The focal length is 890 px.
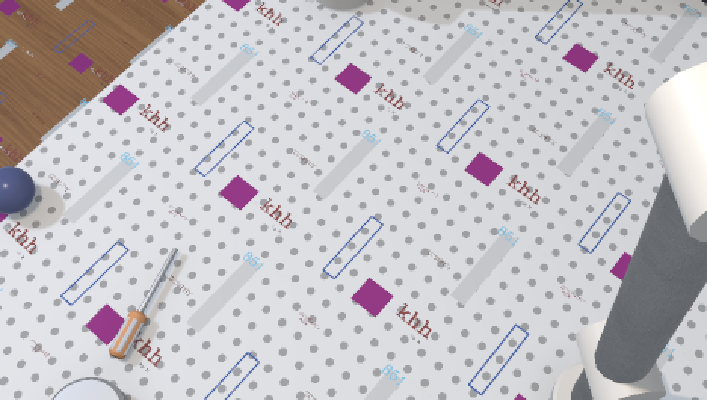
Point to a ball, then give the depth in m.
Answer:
(9,190), 1.063 m

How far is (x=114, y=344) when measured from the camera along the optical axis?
3.302ft

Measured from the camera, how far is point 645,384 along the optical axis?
76.9cm

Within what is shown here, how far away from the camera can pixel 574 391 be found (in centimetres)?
90.7

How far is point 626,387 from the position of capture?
769 mm

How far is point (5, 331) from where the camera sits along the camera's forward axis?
3.424 ft

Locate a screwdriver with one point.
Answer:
(136, 317)
